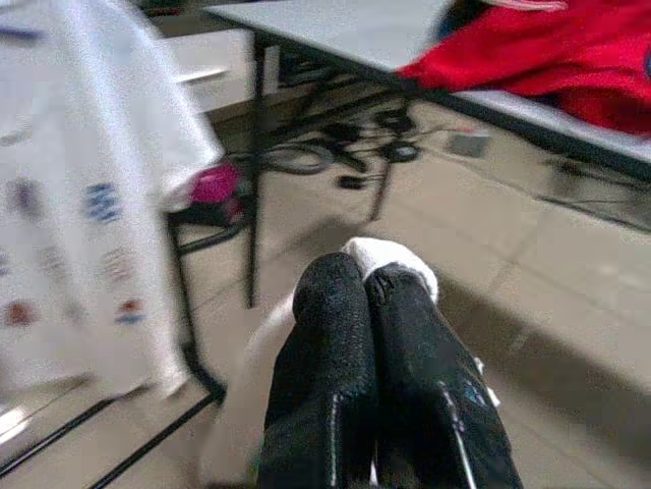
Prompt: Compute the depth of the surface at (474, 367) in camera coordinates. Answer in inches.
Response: The surface at (474, 367) is at a depth of 2.5 in.

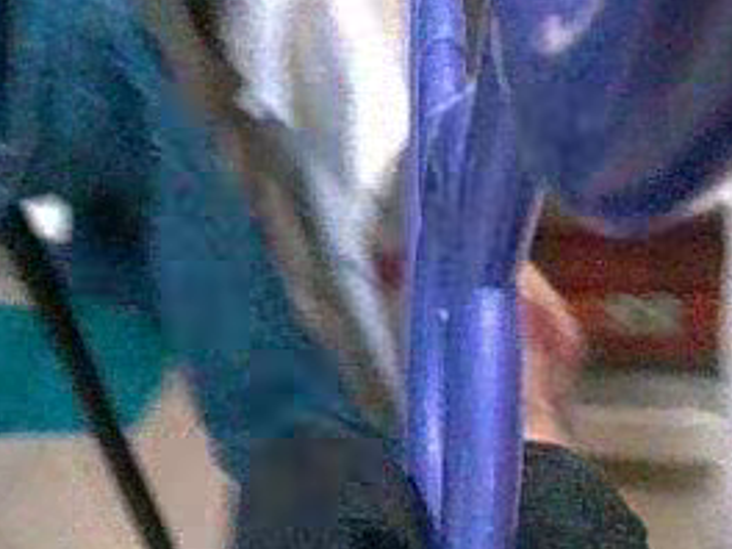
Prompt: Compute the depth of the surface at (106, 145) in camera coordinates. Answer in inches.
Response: The surface at (106, 145) is at a depth of 17.8 in.

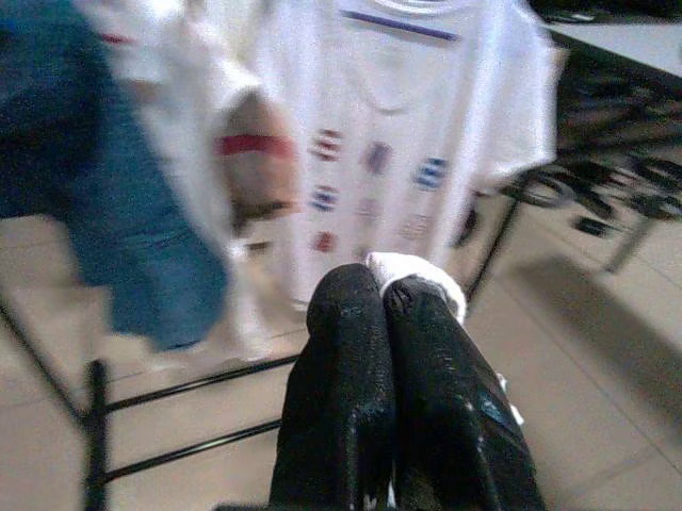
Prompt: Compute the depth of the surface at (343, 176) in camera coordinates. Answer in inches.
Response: The surface at (343, 176) is at a depth of 25.6 in.

